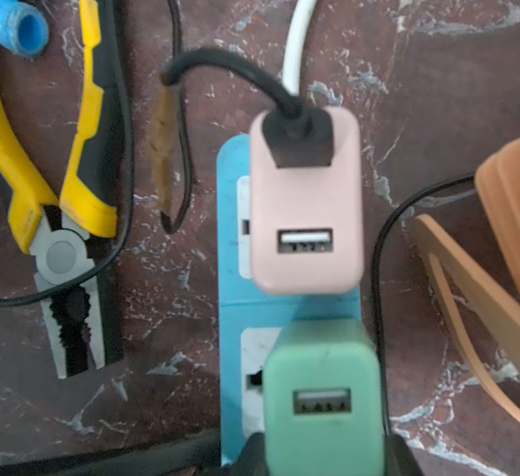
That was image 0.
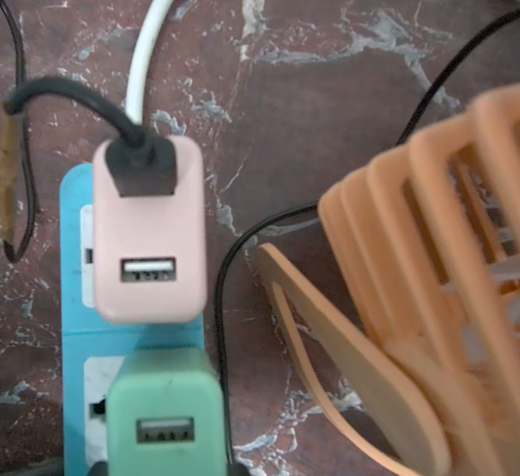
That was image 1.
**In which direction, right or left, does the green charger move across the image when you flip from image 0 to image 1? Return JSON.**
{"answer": "left"}

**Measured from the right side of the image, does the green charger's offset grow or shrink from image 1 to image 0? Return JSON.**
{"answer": "shrink"}

